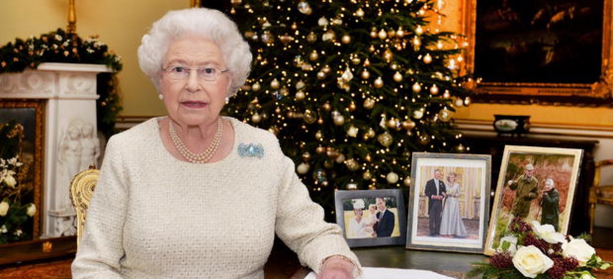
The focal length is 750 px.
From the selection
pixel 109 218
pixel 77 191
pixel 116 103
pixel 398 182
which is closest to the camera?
pixel 109 218

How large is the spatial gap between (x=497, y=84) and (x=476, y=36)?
63 cm

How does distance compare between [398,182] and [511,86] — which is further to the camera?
[511,86]

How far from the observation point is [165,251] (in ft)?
6.93

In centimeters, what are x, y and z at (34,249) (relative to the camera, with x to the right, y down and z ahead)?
(-222, 89, 615)

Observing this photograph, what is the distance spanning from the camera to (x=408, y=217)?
254 cm

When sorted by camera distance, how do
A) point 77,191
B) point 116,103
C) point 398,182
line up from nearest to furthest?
point 77,191 < point 398,182 < point 116,103

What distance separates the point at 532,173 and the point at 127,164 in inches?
48.8

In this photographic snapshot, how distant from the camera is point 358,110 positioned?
17.0 ft

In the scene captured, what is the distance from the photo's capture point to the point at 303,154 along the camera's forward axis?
5.12 meters

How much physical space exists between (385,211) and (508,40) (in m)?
6.52

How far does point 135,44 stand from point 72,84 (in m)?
1.71

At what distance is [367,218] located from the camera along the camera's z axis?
2.57 meters

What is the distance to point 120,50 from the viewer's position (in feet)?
28.0

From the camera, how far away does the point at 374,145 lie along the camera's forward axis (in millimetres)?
5082

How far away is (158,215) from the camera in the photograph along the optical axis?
2127mm

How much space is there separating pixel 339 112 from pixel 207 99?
9.52 ft

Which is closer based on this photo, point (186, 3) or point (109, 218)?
point (109, 218)

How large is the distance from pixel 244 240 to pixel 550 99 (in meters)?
6.86

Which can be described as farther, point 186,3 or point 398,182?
point 186,3

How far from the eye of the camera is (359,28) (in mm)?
5070

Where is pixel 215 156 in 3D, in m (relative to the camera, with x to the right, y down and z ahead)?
(-0.28, 0.05, 2.29)

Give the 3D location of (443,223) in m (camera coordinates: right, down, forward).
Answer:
(0.45, 0.28, 2.50)
